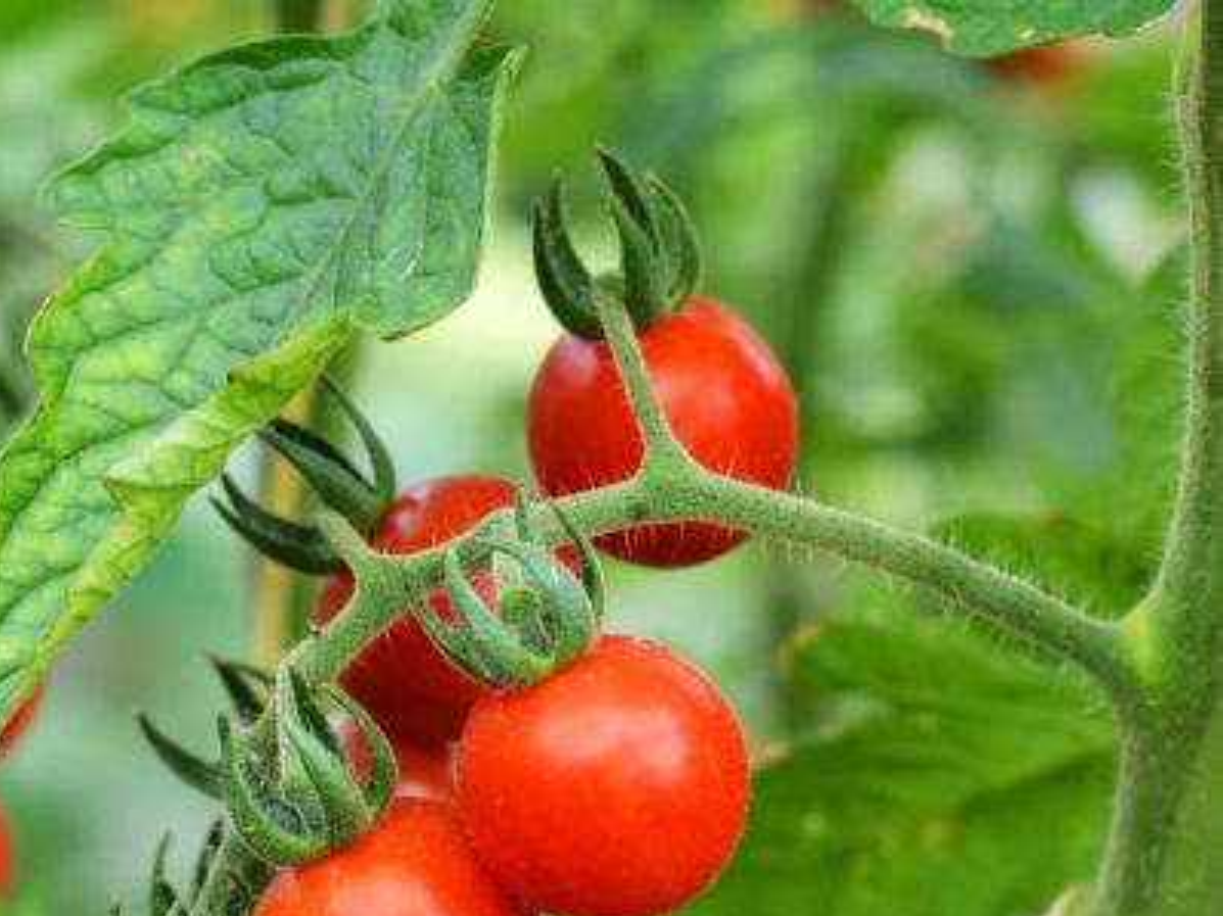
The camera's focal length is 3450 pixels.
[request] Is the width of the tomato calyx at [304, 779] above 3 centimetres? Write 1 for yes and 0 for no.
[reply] 0
